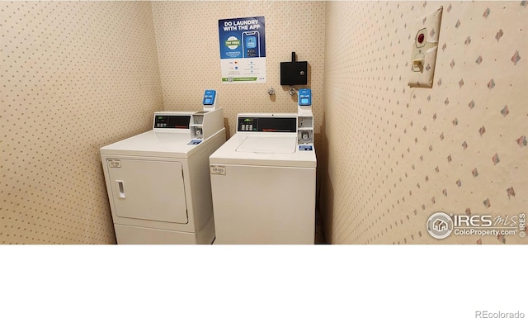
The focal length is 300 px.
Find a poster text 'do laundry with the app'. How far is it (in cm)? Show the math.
Location: (242, 49)
Edge pixels: (241, 17), (244, 82)
Apparent size = √((244 − 241)² + (82 − 17)²) = 65 px
True size ≈ 58.4 cm
Distance from the camera = focal length × true size ÷ apparent size = 300 × 58.4 ÷ 65 = 269.5 cm
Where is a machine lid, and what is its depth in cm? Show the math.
Location: (269, 144)
Edge pixels: (238, 145), (296, 144)
Apparent size = √((296 − 238)² + (145 − 144)²) = 58 px
True size ≈ 41.4 cm
Distance from the camera = focal length × true size ÷ apparent size = 300 × 41.4 ÷ 58 = 214.1 cm
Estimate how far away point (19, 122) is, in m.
1.62
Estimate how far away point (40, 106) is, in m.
1.72
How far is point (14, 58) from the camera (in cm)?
159.3
